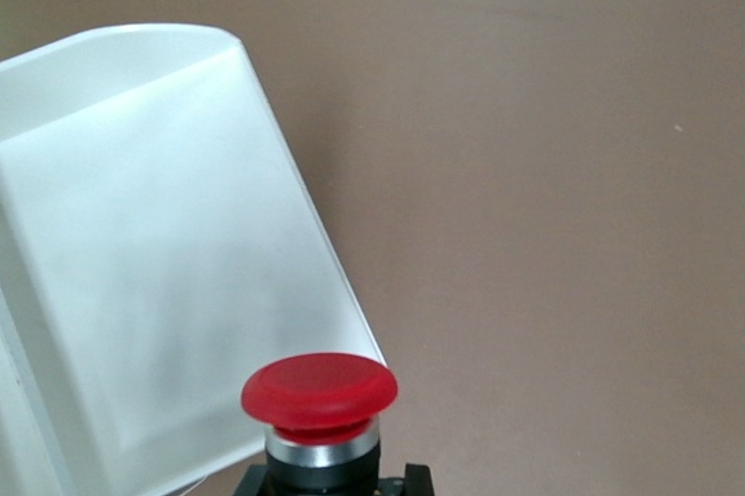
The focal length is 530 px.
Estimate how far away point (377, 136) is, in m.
0.503
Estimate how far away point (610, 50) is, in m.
0.512
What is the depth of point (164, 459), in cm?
32.7
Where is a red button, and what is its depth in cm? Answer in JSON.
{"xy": [319, 397], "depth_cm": 12.7}
